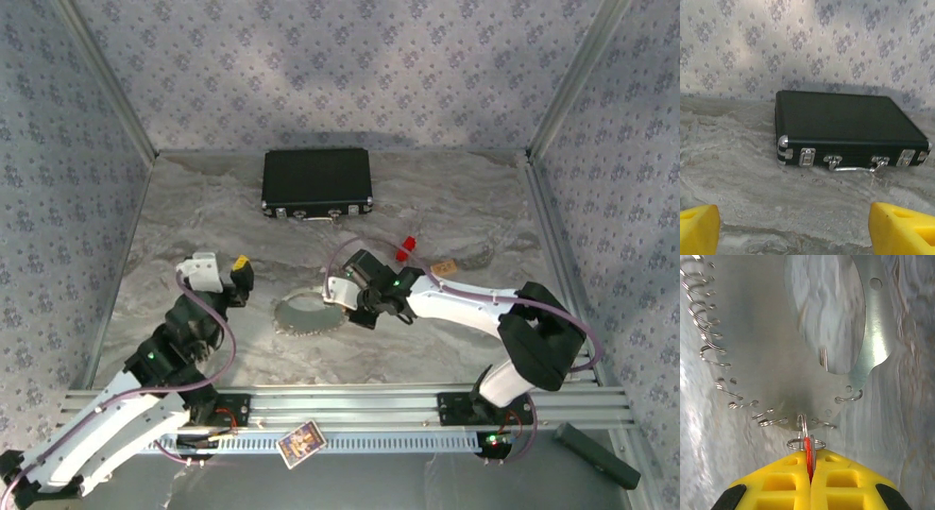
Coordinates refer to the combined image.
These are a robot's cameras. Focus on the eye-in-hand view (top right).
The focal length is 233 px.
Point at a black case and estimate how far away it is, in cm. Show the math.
Position in the image: (846, 126)
Edges: (775, 128), (927, 137)
Size in the image = √((927 - 775)² + (137 - 128)²) = 152 px
Real size ≈ 29.9 cm
Depth = focal length × real size / size in the image = 233 × 29.9 / 152 = 45.8 cm
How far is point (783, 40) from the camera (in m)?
0.579
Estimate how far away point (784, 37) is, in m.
0.576
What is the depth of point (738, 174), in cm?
42.3
